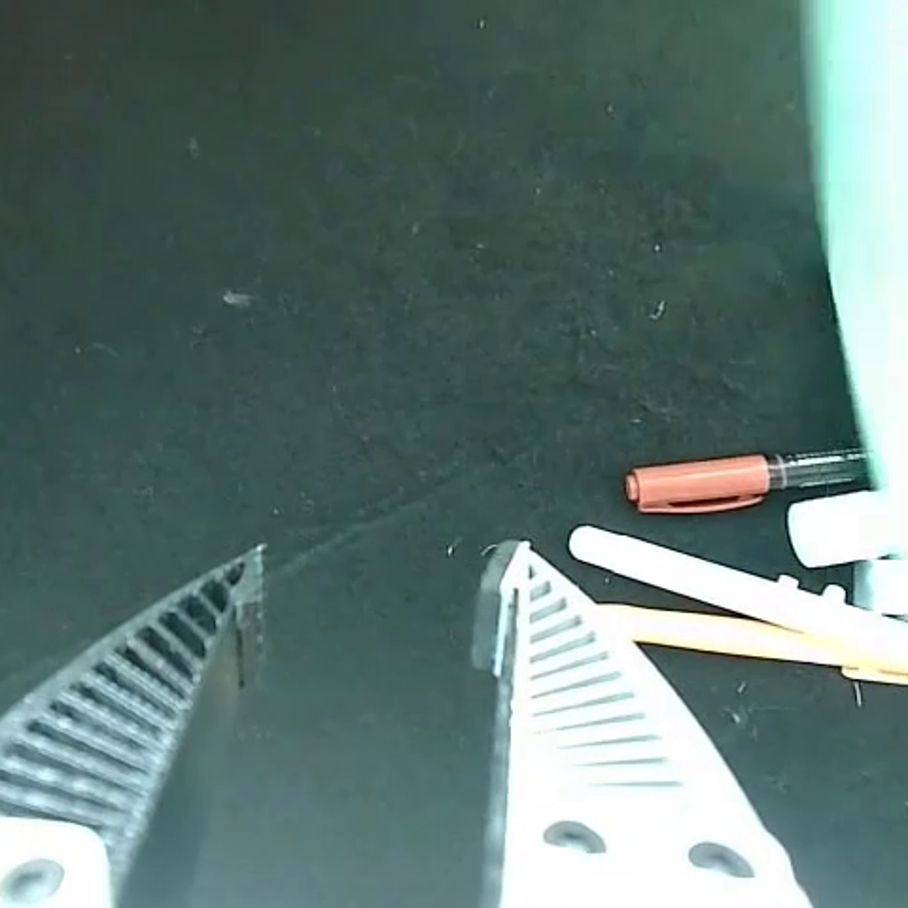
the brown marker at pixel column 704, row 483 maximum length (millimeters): 73
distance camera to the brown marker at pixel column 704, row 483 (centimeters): 28.0
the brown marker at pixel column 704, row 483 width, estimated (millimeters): 17
